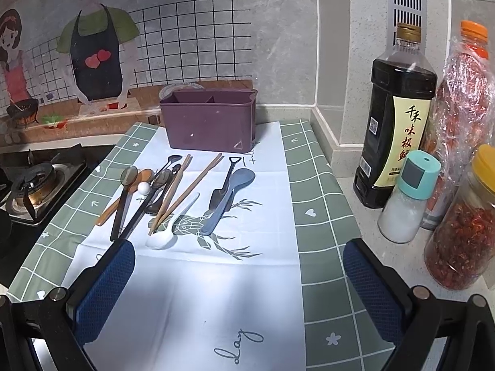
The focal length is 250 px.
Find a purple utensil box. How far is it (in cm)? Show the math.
Location: (201, 119)
Edge pixels: (163, 119), (255, 121)
Span in pixels = sqrt((255 - 163)^2 + (121 - 119)^2) = 92 px
Physical span ≈ 18.4 cm
Depth = focal length * physical span / span in pixels = 250 * 18.4 / 92 = 50.0 cm
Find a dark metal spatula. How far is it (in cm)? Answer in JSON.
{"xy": [219, 193], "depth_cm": 38.3}
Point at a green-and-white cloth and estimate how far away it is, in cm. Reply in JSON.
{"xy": [250, 316], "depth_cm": 21.5}
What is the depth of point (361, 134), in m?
0.376
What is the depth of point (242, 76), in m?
0.531
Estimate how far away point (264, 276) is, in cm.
25.7
